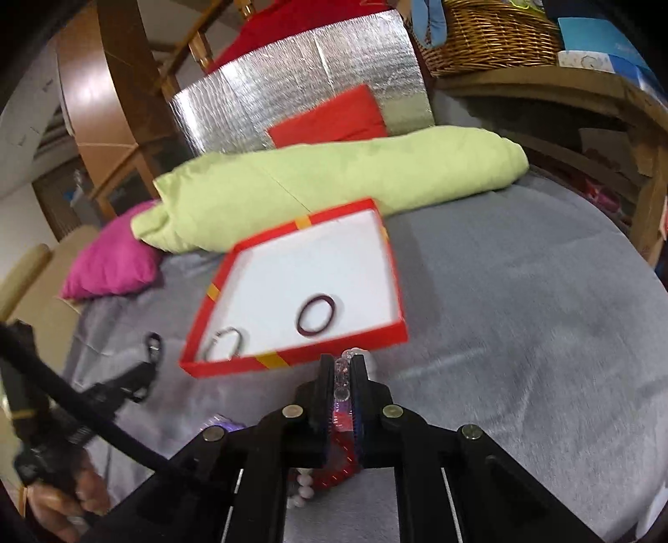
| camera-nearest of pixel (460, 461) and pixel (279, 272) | Pixel (460, 461) |
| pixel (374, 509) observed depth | 12.9 cm |
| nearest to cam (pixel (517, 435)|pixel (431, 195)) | Pixel (517, 435) |
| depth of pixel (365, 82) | 70.0 cm |
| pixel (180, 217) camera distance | 44.4 cm |
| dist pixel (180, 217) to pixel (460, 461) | 57.1 cm |
